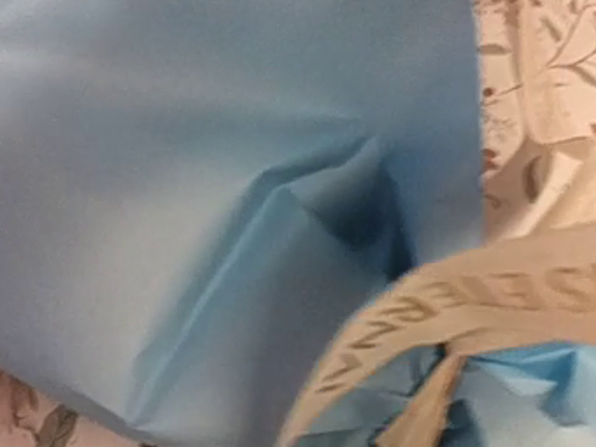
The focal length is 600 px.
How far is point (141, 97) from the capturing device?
0.516 ft

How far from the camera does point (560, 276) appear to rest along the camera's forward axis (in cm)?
9.0

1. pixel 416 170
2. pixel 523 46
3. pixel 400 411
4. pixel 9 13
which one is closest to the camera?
pixel 9 13

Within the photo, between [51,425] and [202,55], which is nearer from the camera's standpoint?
[202,55]

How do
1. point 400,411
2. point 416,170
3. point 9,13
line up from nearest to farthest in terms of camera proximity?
point 9,13 → point 400,411 → point 416,170

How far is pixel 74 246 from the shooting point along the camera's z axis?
15.0 centimetres

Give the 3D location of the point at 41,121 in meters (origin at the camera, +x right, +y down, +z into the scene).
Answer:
(-0.068, -0.027, 0.148)

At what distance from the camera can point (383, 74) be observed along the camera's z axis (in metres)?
0.19

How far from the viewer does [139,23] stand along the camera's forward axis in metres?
0.15

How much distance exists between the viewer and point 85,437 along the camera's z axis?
0.20 meters

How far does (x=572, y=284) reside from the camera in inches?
3.53

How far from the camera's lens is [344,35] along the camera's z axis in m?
0.17

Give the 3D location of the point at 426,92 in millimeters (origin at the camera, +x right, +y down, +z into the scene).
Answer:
(40, -42, 184)

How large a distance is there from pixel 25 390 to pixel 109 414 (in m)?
0.08

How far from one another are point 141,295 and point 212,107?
0.182 ft

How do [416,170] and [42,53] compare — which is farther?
[416,170]

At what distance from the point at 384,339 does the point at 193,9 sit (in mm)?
101

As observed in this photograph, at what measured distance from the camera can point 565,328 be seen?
96 millimetres

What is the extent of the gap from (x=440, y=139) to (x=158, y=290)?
9.6 cm

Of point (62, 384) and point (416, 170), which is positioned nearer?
point (62, 384)

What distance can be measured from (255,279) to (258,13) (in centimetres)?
7.6

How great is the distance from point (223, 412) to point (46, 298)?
5.6cm

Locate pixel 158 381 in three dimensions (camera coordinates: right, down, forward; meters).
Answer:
(-0.037, 0.041, 0.152)
